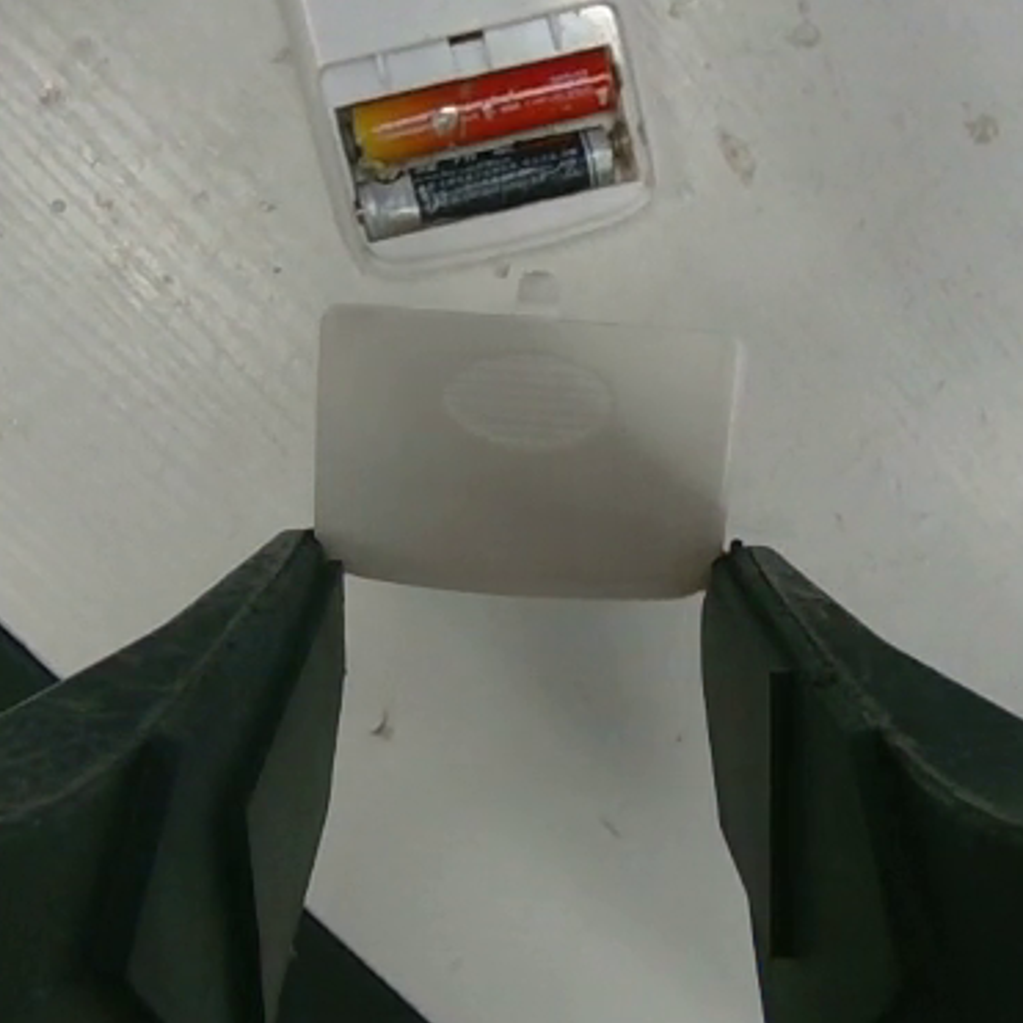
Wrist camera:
the small white cover breadth ... 0.047 m
the small white cover vs the battery at (541, 169) nearer ... the small white cover
